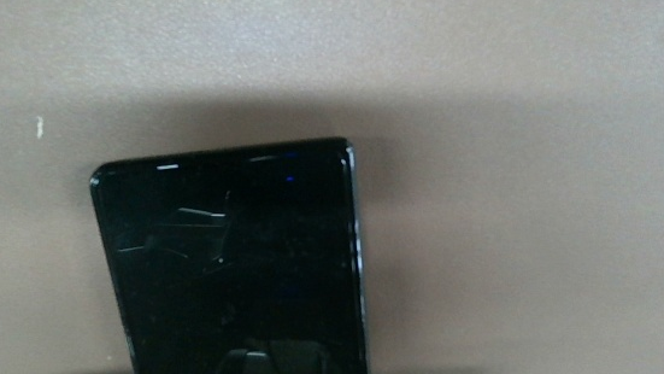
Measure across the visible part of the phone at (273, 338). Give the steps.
Real span: about 7.1 cm
Opposite edges: (131, 349), (364, 332)
Span in the image = sqrt((364 - 131)^2 + (349 - 332)^2) = 234 px
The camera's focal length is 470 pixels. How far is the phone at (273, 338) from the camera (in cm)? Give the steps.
Distance = focal length * real span / span in the image = 470 * 7.1 / 234 = 14.3 cm
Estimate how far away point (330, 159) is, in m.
0.125
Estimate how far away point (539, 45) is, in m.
0.126
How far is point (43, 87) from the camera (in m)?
0.122
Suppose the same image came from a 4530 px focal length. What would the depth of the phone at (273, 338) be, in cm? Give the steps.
Distance = focal length * real span / span in the image = 4530 * 7.1 / 234 = 137.4 cm
